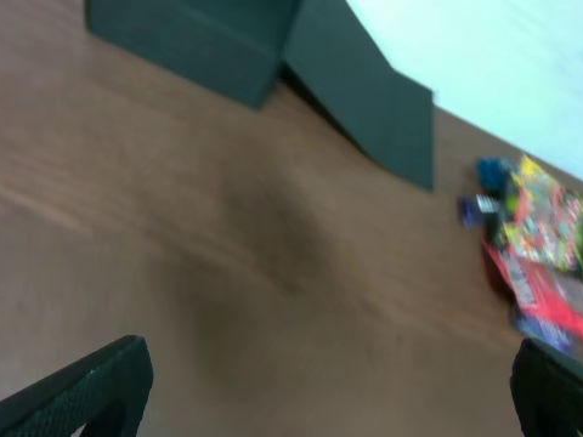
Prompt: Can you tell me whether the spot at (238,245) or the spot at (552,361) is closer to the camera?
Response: spot at (552,361)

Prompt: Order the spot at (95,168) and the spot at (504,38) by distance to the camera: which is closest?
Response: spot at (95,168)

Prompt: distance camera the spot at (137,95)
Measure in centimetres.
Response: 39.5

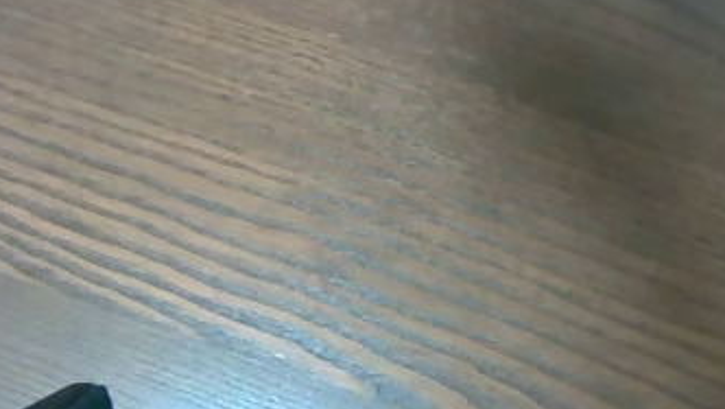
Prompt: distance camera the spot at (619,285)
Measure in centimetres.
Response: 30.4

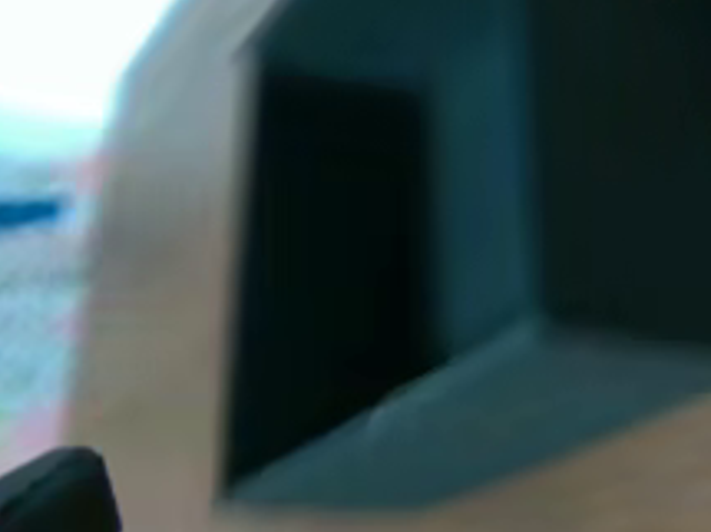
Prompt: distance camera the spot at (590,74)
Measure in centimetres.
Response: 26.8

